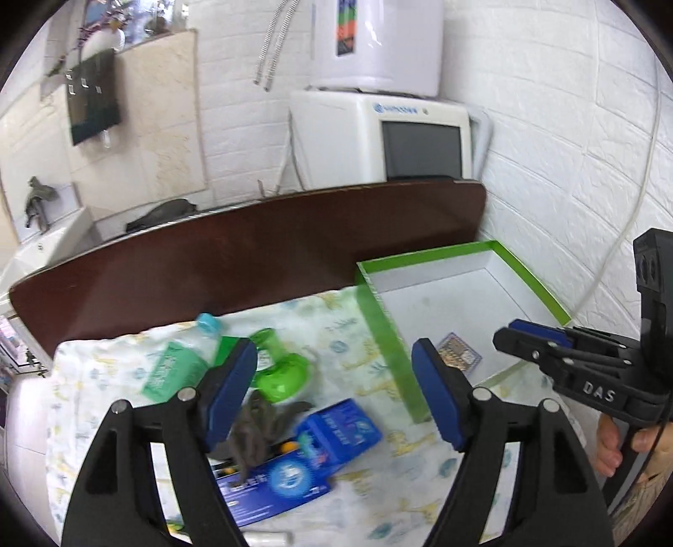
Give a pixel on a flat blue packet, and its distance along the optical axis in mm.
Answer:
[278,480], 178 mm

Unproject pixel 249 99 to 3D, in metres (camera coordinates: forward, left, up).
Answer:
(0.573, 0.250, 0.496)

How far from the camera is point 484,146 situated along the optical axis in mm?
348

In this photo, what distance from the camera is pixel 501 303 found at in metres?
0.376

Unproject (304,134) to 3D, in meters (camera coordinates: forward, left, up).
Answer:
(0.526, 0.077, 0.326)

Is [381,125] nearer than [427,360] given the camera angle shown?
No

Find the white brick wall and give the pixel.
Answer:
(568, 168)

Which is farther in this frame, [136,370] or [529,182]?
[529,182]

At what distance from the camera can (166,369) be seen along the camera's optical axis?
0.220 meters

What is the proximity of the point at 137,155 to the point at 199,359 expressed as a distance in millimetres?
666

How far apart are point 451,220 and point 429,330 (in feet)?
0.573

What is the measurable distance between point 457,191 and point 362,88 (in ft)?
0.688

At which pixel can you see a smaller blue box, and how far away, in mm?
(341, 429), 186 mm

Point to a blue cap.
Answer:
(208,324)

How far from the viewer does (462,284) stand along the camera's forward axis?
0.410 meters

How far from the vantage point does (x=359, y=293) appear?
1.183 ft

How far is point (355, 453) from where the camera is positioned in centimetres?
17.2

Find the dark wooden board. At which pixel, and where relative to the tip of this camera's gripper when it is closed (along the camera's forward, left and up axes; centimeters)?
(253, 261), offset (16.2, 10.0, 5.1)

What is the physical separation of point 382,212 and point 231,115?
0.581 meters

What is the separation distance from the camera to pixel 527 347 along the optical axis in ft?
0.462

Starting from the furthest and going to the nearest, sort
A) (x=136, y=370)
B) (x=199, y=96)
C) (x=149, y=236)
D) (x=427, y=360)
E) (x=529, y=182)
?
(x=199, y=96)
(x=529, y=182)
(x=136, y=370)
(x=149, y=236)
(x=427, y=360)

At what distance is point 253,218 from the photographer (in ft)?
0.859

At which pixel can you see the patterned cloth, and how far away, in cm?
[370,345], 32.2 cm
